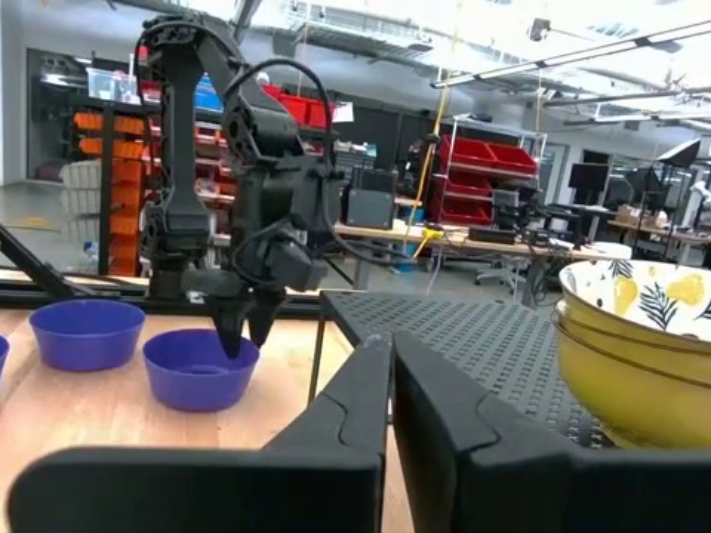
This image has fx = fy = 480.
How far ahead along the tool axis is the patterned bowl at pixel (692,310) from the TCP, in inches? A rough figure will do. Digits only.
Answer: 6
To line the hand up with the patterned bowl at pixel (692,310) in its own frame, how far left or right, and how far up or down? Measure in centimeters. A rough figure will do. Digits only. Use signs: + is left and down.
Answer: [-19, 6]
